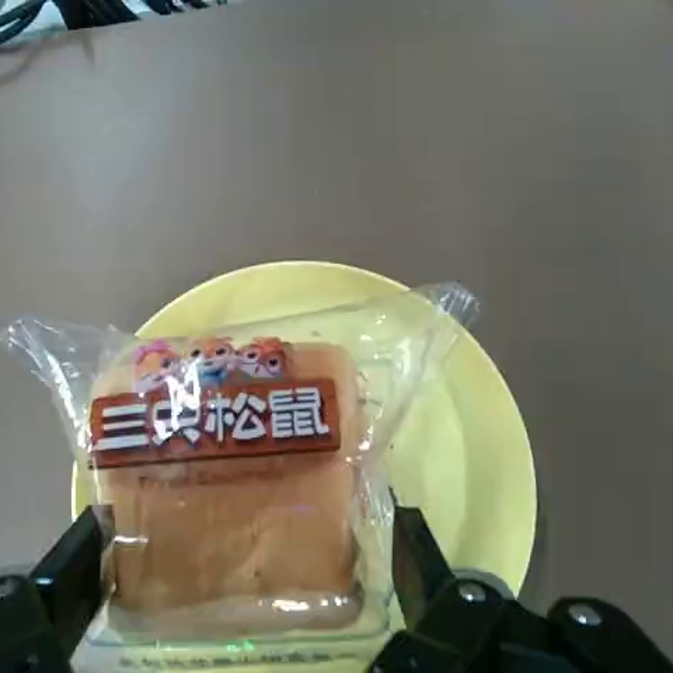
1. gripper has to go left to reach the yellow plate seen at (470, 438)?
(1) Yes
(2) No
2
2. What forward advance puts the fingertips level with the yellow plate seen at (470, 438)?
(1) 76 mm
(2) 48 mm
1
